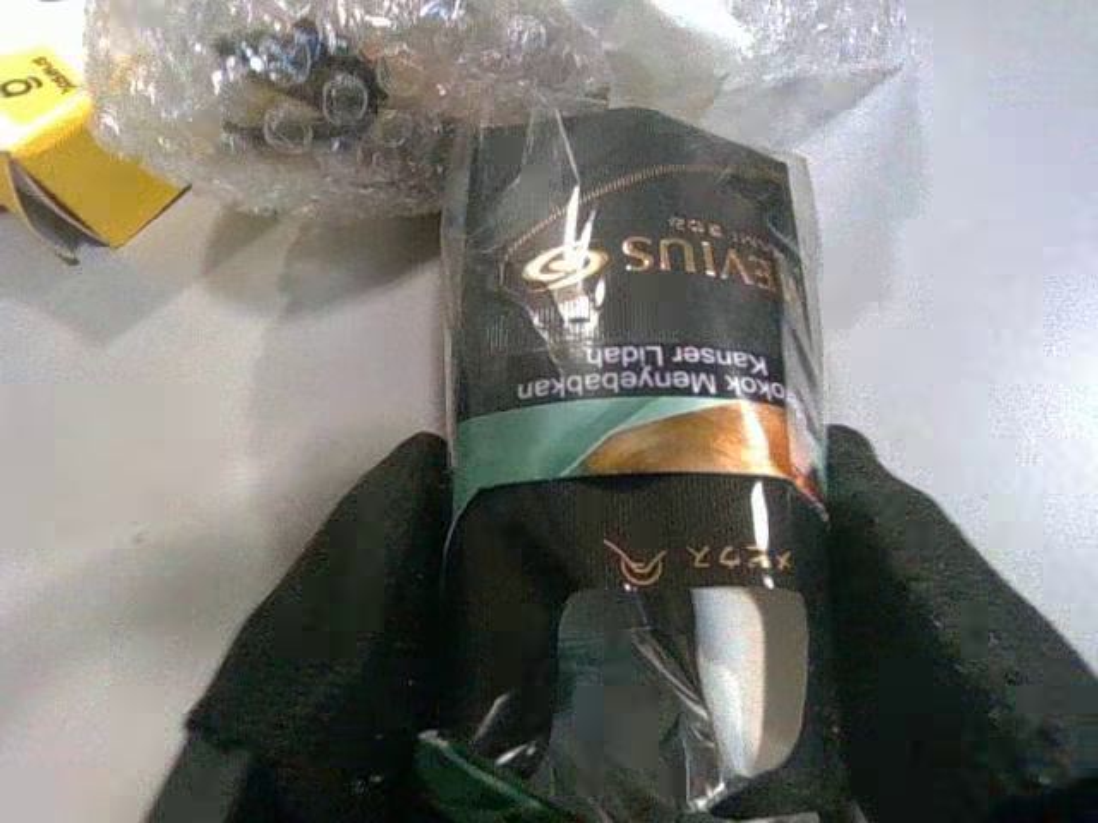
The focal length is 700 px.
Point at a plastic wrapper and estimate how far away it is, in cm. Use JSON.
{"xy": [639, 621], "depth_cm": 6.8}
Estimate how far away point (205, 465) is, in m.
0.123
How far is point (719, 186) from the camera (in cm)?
8.8
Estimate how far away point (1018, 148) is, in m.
0.137
